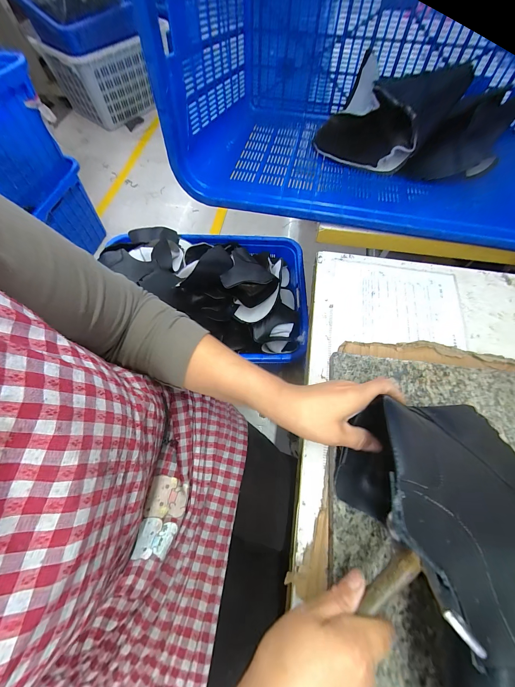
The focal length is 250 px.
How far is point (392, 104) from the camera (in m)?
0.482
